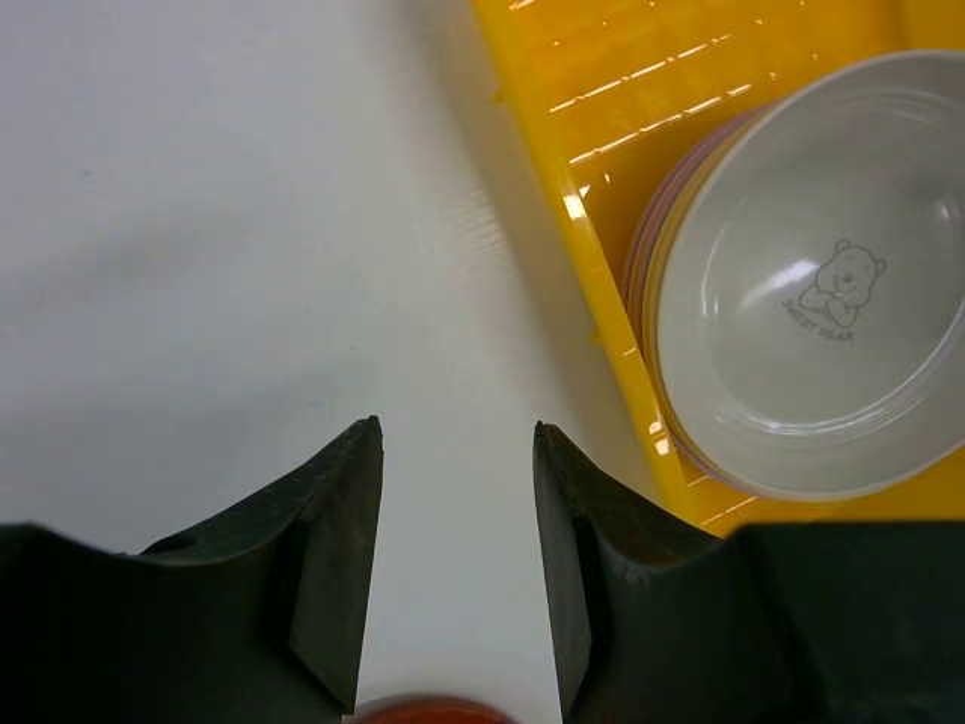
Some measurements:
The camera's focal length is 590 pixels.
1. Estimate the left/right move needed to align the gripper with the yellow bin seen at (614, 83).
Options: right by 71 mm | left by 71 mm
right by 71 mm
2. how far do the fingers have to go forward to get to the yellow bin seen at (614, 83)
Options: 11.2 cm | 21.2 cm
21.2 cm
